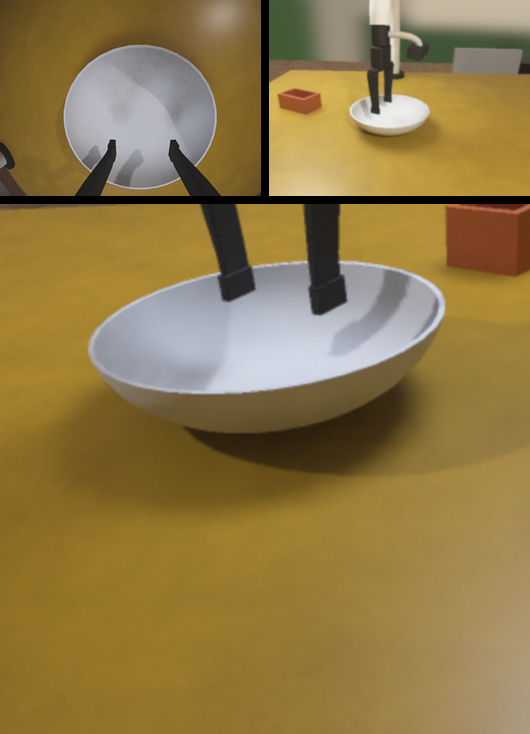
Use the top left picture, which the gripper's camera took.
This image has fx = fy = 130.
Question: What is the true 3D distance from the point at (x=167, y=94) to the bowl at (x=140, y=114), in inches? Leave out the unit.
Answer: 1.9

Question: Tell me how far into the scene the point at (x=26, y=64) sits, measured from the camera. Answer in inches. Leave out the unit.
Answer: 7.4

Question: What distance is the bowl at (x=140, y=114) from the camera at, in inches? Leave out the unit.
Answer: 7.1

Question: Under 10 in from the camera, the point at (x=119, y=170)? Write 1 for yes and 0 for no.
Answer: 1

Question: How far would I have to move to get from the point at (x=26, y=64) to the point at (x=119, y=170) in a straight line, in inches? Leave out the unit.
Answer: 10.1

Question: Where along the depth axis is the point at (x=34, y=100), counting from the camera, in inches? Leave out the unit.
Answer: 7.8

